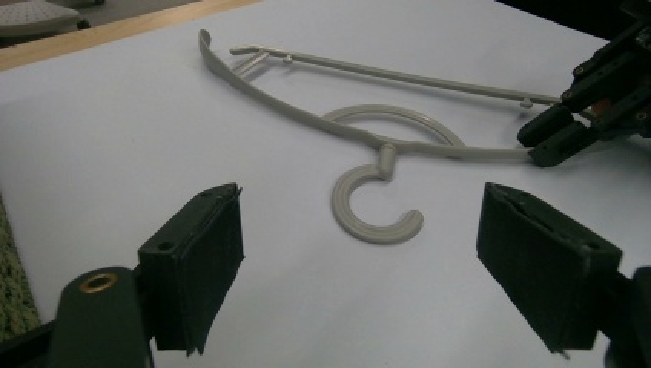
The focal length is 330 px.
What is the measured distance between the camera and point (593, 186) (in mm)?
257

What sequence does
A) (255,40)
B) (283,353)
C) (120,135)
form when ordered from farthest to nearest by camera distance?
(255,40)
(120,135)
(283,353)

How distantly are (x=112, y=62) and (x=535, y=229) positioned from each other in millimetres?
389

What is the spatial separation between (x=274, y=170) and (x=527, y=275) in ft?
0.63

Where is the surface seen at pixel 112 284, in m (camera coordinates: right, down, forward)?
(-0.040, 0.019, 0.062)

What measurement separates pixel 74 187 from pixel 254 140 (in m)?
0.13

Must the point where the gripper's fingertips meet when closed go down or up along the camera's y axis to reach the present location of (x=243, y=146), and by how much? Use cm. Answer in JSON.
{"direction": "up", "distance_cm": 3.7}

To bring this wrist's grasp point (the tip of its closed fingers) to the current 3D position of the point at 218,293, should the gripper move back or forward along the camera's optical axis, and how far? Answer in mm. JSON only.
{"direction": "back", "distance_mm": 32}

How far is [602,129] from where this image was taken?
0.23 metres

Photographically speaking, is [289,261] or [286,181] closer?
[289,261]

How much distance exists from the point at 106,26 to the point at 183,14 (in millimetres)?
94

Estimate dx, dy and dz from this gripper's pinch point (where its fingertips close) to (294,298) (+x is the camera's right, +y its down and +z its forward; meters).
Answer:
(-0.028, 0.057, 0.073)

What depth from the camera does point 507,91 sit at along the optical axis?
322 mm

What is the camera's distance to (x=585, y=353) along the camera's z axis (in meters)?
0.18

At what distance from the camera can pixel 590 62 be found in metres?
0.26

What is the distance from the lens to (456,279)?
0.20 m

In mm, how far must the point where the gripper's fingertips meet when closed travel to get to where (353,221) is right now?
109

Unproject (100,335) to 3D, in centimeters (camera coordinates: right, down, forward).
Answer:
(-3.5, 2.3, 5.1)

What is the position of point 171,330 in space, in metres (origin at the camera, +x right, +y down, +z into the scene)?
(-0.032, 0.030, 0.067)

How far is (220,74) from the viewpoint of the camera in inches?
12.84

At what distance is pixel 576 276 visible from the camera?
65mm

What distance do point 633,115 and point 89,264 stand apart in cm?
35.5

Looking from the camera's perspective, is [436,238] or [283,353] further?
[436,238]

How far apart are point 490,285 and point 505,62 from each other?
28.7 centimetres

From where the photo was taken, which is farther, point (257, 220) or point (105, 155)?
point (105, 155)

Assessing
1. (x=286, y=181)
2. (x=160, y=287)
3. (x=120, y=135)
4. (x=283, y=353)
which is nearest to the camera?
(x=160, y=287)

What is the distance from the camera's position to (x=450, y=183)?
0.25 m
